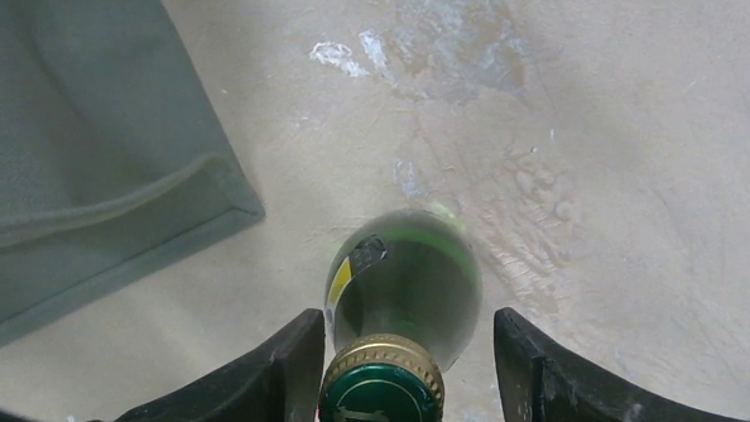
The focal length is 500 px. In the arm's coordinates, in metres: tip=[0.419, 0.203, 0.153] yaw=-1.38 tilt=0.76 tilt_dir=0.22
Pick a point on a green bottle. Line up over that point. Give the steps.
Green bottle: pixel (402, 289)
Going straight down, the gripper lands at: (408, 317)
Offset right in the picture ≈ -0.002 m
Offset up in the picture ≈ 0.007 m
Picture right, in the arm's axes = (cos(yaw), sin(yaw)) = (cos(-1.38), sin(-1.38)) = (0.190, -0.982)
Picture up, in the arm's axes = (-sin(yaw), cos(yaw)) = (0.982, 0.190)
Move = offset right * picture right + offset up * picture up = -0.002 * (0.190, -0.982) + 0.007 * (0.982, 0.190) = (0.006, 0.003) m
New position = tip + move = (0.419, 0.203) + (0.006, 0.003) = (0.425, 0.206) m
Distance to move = sqrt(0.006^2 + 0.003^2) = 0.007 m
Lined up before the move (within 0.02 m)? 0.007 < 0.02, so yes
